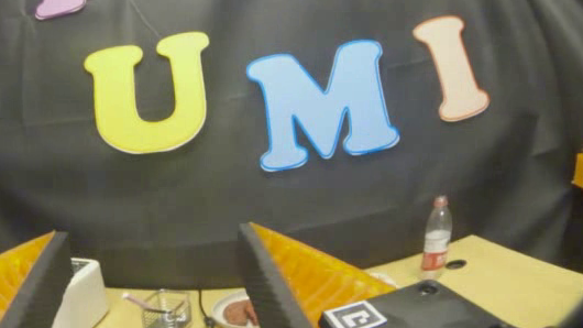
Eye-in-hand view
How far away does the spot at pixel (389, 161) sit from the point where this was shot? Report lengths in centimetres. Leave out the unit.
95.3
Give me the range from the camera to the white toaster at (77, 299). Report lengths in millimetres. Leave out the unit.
587
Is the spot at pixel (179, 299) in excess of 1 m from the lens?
No.
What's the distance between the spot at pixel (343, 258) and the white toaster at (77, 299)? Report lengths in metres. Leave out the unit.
0.657
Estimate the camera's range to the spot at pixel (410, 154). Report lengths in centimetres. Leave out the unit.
96.2
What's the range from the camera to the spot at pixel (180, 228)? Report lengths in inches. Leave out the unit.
34.5
